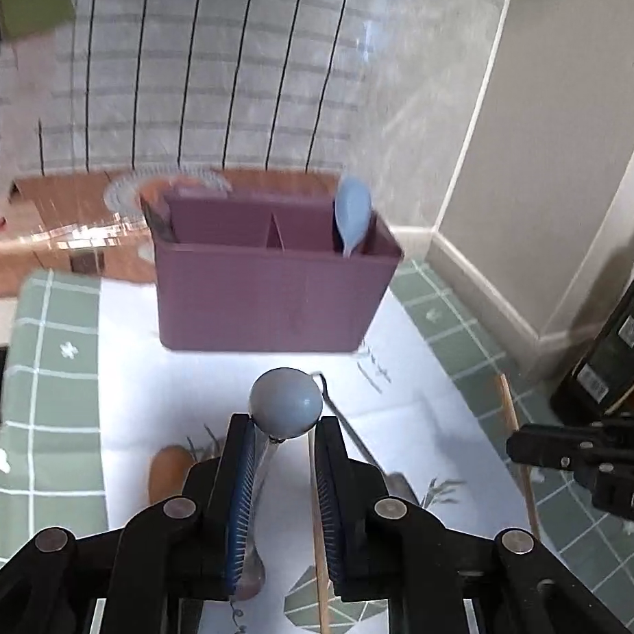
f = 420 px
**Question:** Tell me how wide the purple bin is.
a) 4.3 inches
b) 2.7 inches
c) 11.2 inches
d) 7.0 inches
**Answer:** d) 7.0 inches

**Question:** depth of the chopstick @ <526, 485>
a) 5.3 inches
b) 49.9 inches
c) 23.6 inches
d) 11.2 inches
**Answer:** d) 11.2 inches

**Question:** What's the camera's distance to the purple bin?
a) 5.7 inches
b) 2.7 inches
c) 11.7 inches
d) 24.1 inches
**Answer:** c) 11.7 inches

